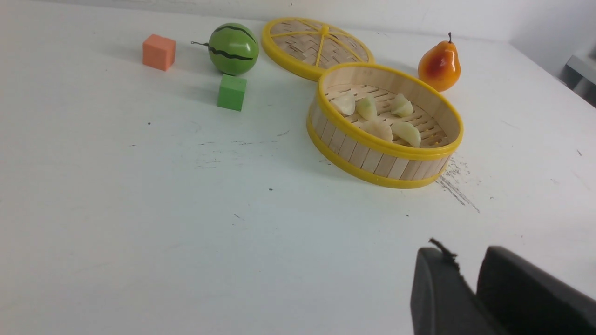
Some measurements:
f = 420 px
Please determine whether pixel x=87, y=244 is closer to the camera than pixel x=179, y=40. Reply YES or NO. YES.
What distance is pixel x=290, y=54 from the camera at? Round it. 74 cm.
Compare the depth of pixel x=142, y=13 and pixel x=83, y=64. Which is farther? Pixel x=142, y=13.
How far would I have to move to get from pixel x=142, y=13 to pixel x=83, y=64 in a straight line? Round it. 21 cm.
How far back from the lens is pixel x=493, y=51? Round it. 110 cm.
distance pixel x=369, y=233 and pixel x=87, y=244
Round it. 30 cm.
